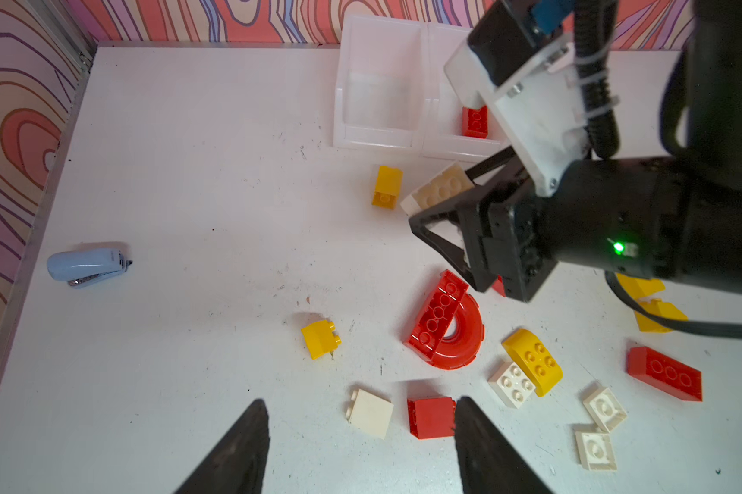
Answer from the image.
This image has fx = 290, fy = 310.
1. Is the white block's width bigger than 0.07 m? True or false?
false
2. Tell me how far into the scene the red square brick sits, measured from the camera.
0.28 m
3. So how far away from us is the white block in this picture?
0.29 m
